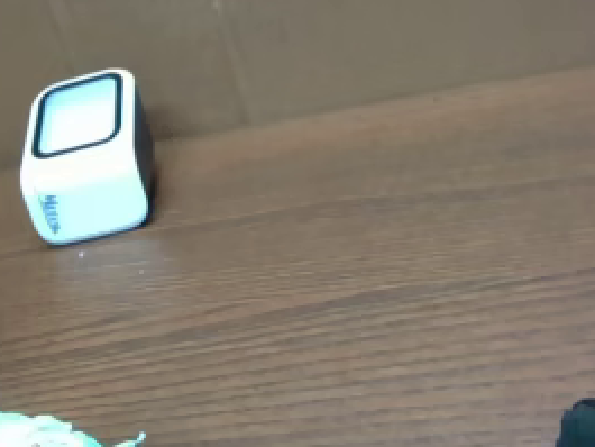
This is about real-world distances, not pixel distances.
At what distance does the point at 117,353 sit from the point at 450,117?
309mm

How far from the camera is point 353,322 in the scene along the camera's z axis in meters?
0.392

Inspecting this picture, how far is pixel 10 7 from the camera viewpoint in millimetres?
613

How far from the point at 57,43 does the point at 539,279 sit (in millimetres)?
455

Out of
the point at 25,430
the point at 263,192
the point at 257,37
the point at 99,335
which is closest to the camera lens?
the point at 25,430

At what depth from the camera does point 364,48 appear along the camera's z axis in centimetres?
60.0

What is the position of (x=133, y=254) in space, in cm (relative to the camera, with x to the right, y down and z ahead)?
(-11.4, 2.2, 50.0)

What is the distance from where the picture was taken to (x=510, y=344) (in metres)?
0.355

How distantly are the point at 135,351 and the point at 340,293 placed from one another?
119 millimetres

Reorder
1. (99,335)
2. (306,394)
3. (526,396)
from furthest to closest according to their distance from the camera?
(99,335) → (306,394) → (526,396)

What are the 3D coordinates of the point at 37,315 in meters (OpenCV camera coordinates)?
(-0.170, 0.060, 0.463)

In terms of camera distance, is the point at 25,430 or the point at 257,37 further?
the point at 257,37

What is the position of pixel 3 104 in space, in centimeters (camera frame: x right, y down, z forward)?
(-28.3, -11.4, 66.8)

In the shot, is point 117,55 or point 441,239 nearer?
point 441,239

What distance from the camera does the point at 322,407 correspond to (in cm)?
34.7

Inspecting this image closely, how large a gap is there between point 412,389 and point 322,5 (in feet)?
1.140

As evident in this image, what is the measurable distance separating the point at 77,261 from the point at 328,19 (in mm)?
277

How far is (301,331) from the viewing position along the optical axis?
0.396 m

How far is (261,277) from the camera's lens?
1.462 feet

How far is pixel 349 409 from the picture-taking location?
34.3cm

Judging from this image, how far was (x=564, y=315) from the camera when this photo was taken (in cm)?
36.5

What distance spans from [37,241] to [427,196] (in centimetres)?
29.4

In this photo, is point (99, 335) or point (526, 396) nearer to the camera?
point (526, 396)
